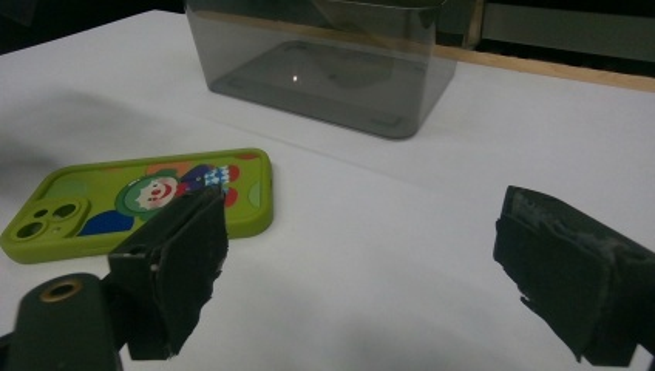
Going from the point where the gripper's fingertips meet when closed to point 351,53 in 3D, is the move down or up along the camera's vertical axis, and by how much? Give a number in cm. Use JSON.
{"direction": "up", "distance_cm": 10.1}

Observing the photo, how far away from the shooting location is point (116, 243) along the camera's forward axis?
0.610ft

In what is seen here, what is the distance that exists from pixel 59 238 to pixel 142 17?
516 mm

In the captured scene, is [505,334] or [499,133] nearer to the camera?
[505,334]

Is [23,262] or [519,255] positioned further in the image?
[23,262]

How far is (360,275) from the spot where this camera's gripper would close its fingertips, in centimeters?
7.9

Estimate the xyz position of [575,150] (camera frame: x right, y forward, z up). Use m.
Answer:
(0.190, 0.255, 0.026)

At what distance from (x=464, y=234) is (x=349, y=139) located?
0.118 metres

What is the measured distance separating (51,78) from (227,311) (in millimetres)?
393

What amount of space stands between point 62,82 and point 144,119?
0.510ft

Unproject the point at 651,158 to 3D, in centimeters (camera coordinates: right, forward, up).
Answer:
(23.8, 24.5, 1.9)

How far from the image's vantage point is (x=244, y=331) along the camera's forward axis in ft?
0.516

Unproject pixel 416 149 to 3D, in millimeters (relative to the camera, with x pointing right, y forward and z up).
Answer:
(70, 262, 28)

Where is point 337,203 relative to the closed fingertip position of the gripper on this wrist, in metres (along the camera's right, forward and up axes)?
(-0.002, 0.107, -0.005)

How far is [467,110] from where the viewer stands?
0.304 m

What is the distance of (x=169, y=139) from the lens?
0.281 meters

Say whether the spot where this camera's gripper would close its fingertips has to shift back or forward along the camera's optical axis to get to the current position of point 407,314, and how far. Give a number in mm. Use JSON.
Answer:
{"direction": "forward", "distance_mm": 49}

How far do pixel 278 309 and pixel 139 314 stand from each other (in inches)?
4.30

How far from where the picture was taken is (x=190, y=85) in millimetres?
358

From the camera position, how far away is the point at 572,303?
67mm

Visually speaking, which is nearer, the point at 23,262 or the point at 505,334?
the point at 505,334

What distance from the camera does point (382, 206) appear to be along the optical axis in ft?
0.709

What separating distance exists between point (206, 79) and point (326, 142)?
0.512 ft

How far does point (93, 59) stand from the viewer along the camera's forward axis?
425 millimetres

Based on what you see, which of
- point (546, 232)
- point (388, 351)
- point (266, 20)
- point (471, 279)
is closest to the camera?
point (546, 232)

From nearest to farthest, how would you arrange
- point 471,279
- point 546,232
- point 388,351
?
point 546,232 → point 388,351 → point 471,279

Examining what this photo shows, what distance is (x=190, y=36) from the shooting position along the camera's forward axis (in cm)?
48.3
